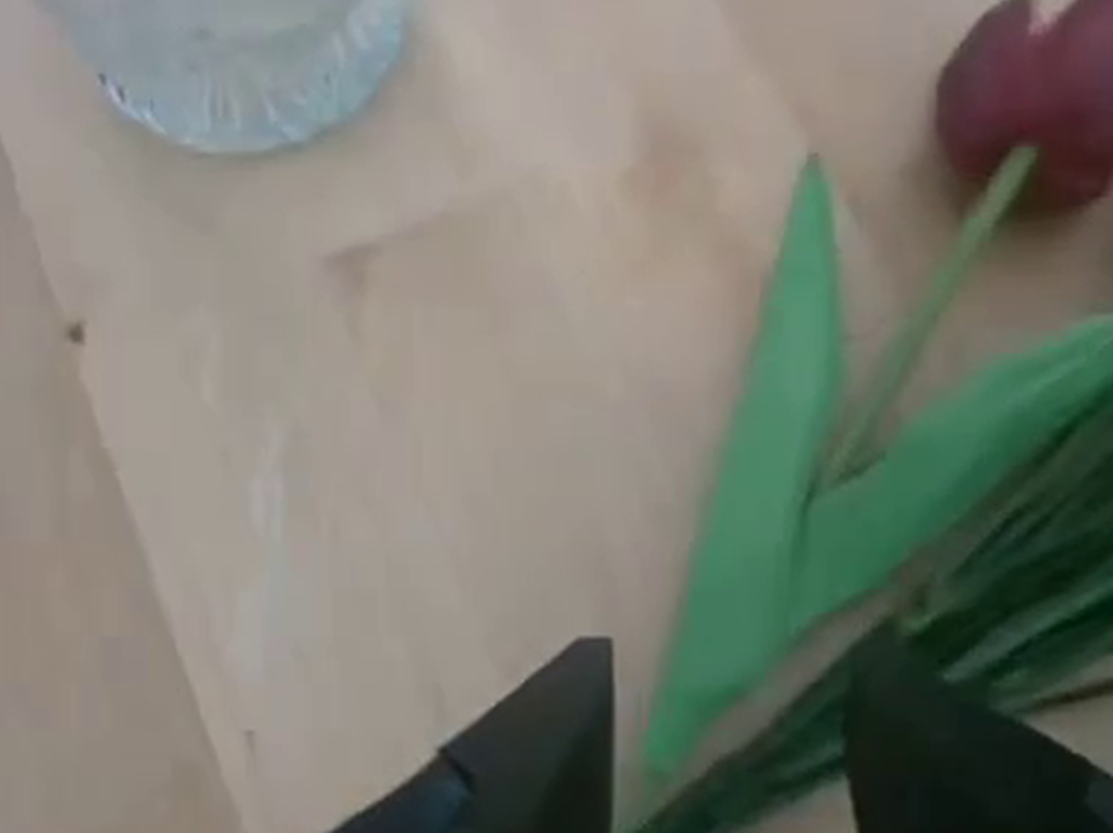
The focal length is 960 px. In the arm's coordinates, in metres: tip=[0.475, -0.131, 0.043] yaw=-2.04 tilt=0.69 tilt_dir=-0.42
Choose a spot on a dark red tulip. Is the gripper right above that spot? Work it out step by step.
Dark red tulip: pixel (1061, 83)
Where the gripper would land: (726, 710)
Error right in the image: about 0.055 m
Error up in the image: about 0.095 m
Image right, in the arm's axes = (cos(yaw), sin(yaw)) = (cos(-2.04), sin(-2.04)) = (-0.452, -0.892)
Image up, in the arm's axes = (-sin(yaw), cos(yaw)) = (0.892, -0.452)
Move = error right * image right + error up * image up = 0.055 * (-0.452, -0.892) + 0.095 * (0.892, -0.452) = (0.060, -0.092) m
New position = tip + move = (0.475, -0.131) + (0.060, -0.092) = (0.535, -0.223) m
Length of the move = sqrt(0.060^2 + (-0.092)^2) = 0.110 m
Lined up (within 0.02 m)? 0.110 >= 0.02, so no
